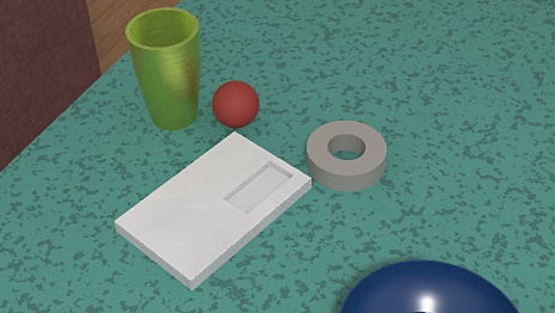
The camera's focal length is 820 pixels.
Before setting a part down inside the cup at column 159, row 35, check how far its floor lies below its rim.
About 9.6 centimetres.
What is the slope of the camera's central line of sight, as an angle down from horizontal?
About 44 deg.
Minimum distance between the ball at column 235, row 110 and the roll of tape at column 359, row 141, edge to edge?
About 5.5 centimetres.
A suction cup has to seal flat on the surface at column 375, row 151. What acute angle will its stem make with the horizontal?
About 90 deg.
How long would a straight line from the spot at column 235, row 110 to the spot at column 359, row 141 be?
About 11.0 centimetres.
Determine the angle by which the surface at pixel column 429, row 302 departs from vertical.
About 52 deg.
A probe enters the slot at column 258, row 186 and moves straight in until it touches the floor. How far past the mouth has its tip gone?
About 0.7 centimetres.
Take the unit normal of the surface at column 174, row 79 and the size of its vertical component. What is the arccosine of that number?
About 85 deg.
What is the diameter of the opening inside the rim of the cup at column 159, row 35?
About 5.5 centimetres.
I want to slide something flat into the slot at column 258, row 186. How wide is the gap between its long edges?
About 2.6 centimetres.
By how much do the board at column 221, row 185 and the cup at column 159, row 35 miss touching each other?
About 4.4 centimetres.
